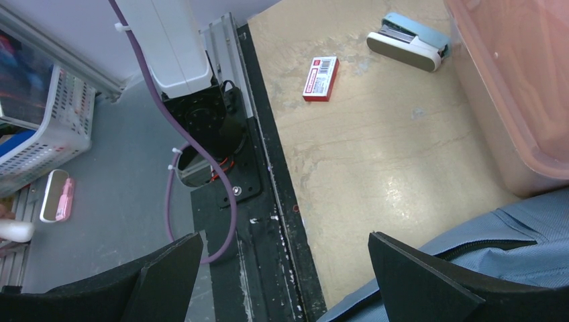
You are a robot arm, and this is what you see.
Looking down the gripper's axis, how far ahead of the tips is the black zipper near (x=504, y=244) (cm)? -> 2.1 cm along the approach axis.
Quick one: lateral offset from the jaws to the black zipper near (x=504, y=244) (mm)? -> About 148 mm right, I think.
